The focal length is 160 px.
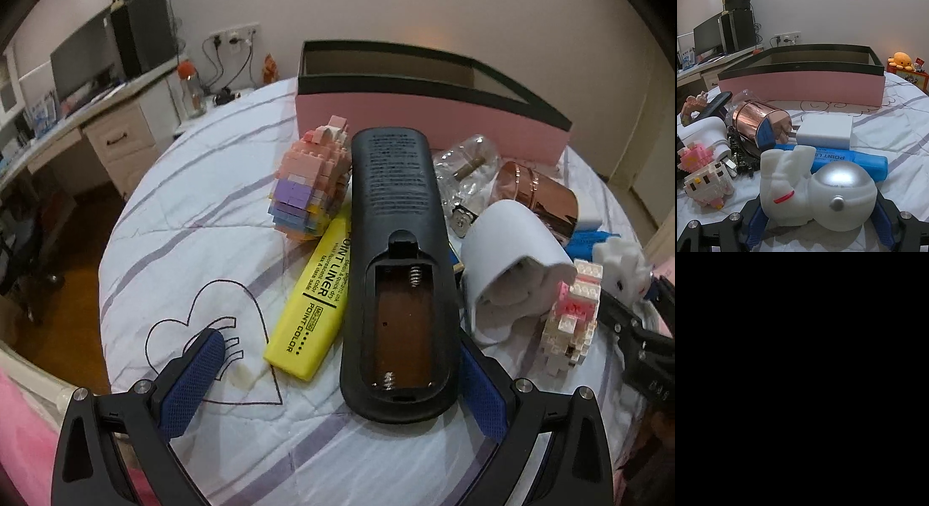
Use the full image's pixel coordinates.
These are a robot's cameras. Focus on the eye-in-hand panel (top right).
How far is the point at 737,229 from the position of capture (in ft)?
0.205

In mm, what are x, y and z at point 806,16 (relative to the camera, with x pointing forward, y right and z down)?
(1053, 7, -903)

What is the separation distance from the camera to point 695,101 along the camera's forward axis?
0.614ft

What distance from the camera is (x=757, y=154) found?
5.40 inches

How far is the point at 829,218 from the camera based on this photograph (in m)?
0.070

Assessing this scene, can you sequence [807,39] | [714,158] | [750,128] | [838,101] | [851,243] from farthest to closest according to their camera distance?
[807,39] > [838,101] > [750,128] > [714,158] > [851,243]

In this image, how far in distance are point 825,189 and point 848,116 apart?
0.295 feet

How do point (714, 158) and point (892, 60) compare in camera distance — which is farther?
point (892, 60)

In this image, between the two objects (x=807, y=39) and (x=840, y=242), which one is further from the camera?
(x=807, y=39)

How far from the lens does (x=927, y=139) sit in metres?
0.134

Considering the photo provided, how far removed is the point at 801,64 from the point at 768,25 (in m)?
1.313

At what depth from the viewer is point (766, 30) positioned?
3.940ft

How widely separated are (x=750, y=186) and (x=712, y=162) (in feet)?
0.122

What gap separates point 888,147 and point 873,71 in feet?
0.326

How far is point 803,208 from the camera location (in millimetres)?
76

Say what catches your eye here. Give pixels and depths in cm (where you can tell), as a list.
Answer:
- white charger (825, 132): 13.3 cm
- open pink box (801, 84): 21.5 cm
- blue highlighter (848, 158)

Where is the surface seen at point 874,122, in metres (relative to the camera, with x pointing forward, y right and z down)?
(0.168, 0.082, -0.005)

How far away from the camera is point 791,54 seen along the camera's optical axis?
0.407 meters
